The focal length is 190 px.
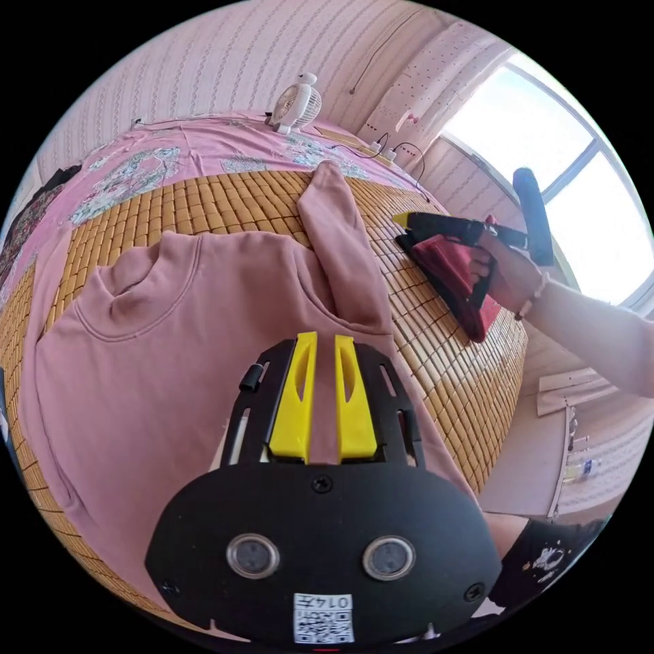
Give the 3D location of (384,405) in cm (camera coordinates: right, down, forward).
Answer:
(2.4, 3.1, 7.7)

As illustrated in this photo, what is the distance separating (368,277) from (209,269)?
0.236 metres

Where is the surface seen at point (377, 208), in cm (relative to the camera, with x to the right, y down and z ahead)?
(14.3, -36.8, 48.2)

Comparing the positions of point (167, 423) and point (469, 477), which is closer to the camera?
point (167, 423)

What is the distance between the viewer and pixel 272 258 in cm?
24.9

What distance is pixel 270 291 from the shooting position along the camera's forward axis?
24.0cm

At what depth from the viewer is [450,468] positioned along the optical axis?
0.234m

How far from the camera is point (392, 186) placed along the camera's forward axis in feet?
2.145

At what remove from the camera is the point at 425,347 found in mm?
325

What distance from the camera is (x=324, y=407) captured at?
0.706ft

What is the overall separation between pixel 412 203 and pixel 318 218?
57.8cm

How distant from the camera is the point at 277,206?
32.5 cm

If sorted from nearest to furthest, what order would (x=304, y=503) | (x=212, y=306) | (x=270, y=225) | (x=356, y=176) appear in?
(x=304, y=503) → (x=212, y=306) → (x=270, y=225) → (x=356, y=176)

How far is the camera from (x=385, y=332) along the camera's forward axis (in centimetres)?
27.1

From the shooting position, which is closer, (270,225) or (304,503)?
(304,503)

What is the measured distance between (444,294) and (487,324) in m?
0.129

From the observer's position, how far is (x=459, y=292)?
1.208ft

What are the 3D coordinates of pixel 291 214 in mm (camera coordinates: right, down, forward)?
(-73, -232, 327)

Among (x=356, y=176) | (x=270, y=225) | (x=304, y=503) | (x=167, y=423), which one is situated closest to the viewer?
(x=304, y=503)

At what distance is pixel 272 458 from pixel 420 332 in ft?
1.117

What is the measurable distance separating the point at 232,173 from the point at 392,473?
578mm

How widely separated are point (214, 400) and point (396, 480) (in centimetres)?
19.6
